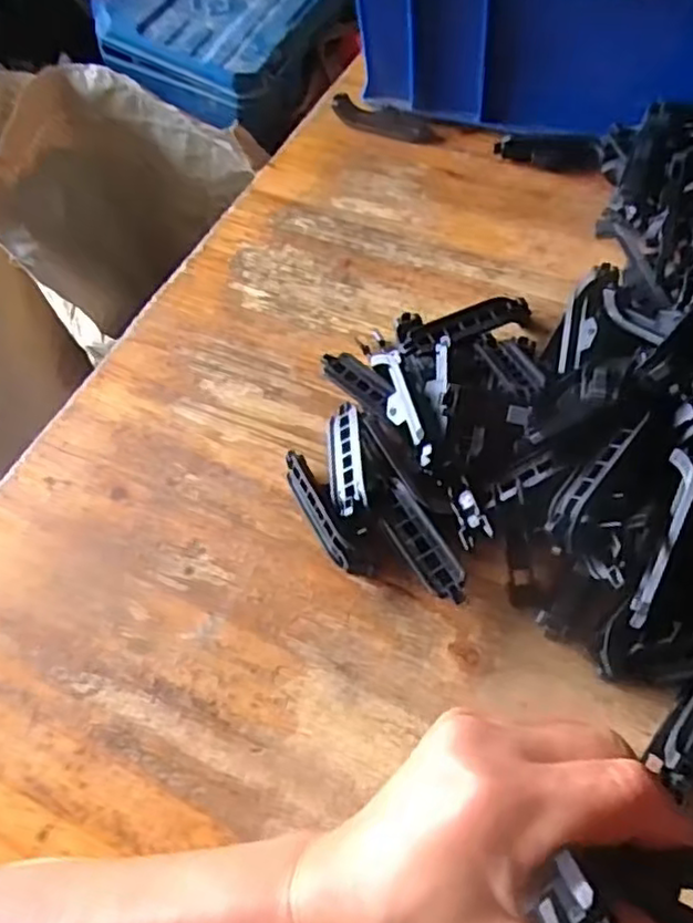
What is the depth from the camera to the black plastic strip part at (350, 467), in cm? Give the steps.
Edges: (340, 407), (351, 517)
Actual size across the view: about 5.5 cm
Size in pixels = sqrt((351 - 340)^2 + (517 - 407)^2) = 111 px
Focal length: about 720 px
Distance from the camera = focal length * actual size / size in pixels = 720 * 5.5 / 111 = 35.7 cm
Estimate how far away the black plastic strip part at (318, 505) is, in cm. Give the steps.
Edges: (286, 454), (353, 571)
Actual size across the view: about 6.5 cm
Size in pixels = sqrt((353 - 286)^2 + (571 - 454)^2) = 135 px
Distance from the camera = focal length * actual size / size in pixels = 720 * 6.5 / 135 = 34.7 cm
